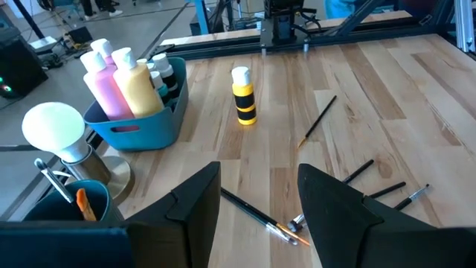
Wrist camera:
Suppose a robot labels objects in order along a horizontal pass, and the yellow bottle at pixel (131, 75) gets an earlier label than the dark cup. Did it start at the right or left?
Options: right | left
right
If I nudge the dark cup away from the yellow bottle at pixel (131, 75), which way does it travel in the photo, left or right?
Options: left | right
left
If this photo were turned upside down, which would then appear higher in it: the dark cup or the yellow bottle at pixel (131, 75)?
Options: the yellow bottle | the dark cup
the dark cup
